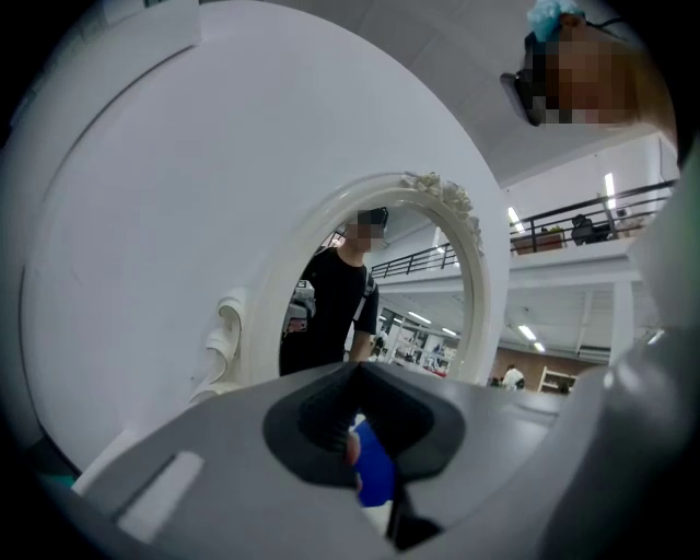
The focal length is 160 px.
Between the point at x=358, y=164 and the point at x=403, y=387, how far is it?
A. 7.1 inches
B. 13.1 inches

B

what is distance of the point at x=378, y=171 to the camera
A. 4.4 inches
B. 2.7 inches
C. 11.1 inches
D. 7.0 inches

C

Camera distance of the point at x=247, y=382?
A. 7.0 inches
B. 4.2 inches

A

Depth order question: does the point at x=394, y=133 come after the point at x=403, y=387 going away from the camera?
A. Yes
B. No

A

